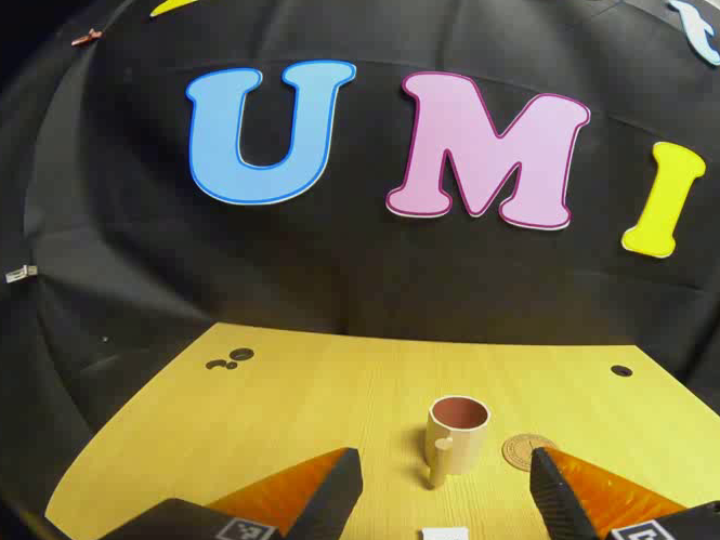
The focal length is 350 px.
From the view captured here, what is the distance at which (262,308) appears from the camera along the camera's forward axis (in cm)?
77.5

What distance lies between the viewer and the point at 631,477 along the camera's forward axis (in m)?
0.287

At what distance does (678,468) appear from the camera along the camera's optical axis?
27.1 cm

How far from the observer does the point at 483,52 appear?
1.615 feet

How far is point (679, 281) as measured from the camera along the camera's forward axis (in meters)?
0.590

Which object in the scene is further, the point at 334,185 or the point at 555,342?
the point at 555,342

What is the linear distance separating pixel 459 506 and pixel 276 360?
0.460 meters

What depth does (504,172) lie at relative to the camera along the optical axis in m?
0.578

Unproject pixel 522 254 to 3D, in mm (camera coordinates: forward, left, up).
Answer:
(642, -323, 40)

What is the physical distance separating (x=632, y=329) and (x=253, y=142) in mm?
999

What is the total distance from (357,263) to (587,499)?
64.0cm

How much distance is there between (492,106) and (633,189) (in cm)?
35.8

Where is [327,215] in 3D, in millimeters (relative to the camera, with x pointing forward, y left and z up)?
(658, 65, 117)

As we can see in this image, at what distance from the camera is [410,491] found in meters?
0.340

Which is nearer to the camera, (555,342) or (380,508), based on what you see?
(380,508)

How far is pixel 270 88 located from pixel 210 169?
0.674 ft

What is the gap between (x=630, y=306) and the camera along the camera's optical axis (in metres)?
0.646

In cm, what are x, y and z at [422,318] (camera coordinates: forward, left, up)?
(73.7, -13.5, -12.0)

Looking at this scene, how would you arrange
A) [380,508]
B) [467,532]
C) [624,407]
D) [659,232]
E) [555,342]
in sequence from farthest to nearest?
[555,342] → [659,232] → [624,407] → [380,508] → [467,532]

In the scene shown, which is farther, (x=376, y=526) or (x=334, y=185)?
(x=334, y=185)

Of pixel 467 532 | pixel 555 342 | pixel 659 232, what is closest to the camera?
pixel 467 532

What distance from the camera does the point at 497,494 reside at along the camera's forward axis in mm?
321

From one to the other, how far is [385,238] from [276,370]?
0.353 metres
